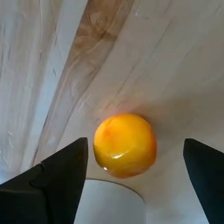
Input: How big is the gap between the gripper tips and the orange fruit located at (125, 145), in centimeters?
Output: 2.1 centimeters.
